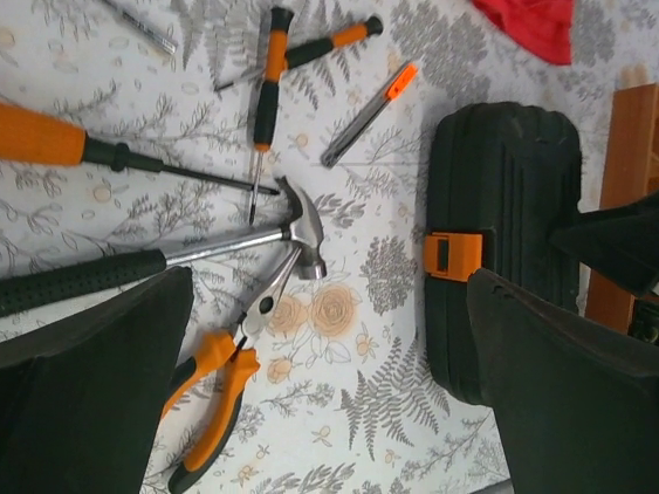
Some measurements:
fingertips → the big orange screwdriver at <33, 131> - 17 cm.
